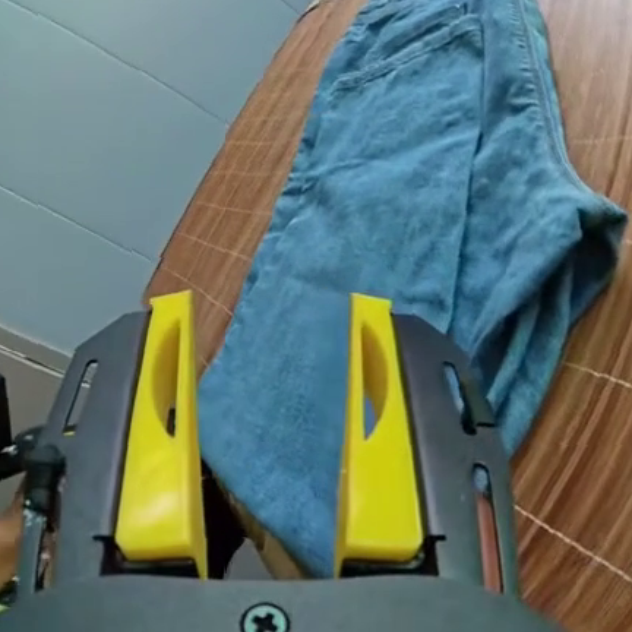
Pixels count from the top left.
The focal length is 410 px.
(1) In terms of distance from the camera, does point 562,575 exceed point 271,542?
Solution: no
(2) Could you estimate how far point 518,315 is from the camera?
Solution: Approximately 0.195 metres.
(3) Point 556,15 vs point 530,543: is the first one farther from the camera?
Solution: yes
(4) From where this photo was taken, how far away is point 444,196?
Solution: I'd estimate 0.289 metres.
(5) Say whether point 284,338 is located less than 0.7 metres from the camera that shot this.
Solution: yes
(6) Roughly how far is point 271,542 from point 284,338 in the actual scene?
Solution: About 0.180 metres apart.
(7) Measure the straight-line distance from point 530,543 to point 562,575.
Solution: Close to 0.023 metres.
